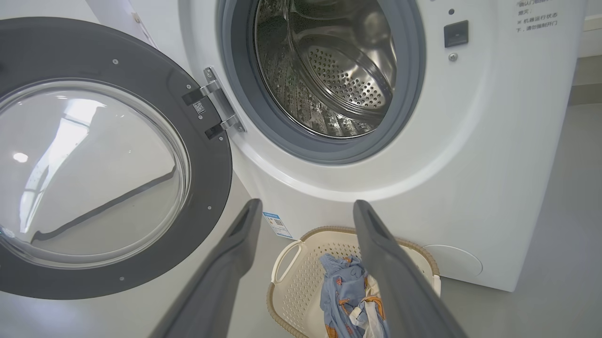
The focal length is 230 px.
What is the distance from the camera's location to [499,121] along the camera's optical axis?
0.231 metres

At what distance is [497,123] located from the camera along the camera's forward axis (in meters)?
0.233

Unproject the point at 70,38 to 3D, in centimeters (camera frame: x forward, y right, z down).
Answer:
(29.8, -31.4, -18.1)

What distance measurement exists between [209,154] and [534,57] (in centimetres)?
46.5

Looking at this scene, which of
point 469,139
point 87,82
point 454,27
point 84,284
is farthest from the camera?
point 84,284

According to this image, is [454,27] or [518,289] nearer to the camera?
[454,27]

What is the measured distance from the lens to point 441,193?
32.1 centimetres

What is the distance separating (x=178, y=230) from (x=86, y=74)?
0.964ft

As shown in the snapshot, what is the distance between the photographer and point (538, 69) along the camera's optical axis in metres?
0.190

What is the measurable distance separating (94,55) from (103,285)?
0.388 metres

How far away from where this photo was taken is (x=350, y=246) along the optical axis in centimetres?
50.0

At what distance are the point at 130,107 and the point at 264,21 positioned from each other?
0.296 meters

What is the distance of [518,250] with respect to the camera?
315mm

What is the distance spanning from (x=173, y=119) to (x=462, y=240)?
51.3cm

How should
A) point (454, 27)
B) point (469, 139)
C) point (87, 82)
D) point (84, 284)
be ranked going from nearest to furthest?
point (454, 27) < point (469, 139) < point (87, 82) < point (84, 284)

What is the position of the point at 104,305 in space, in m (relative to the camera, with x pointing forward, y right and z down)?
(0.731, -0.643, 0.450)

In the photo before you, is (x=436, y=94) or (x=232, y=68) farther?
(x=232, y=68)

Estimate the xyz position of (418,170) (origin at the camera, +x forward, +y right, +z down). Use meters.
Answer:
(0.334, 0.172, 0.001)

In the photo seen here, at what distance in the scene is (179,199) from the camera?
1.439 ft

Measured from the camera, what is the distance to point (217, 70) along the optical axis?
41.5 cm

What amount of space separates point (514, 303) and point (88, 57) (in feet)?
2.576

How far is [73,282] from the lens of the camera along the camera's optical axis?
382 mm
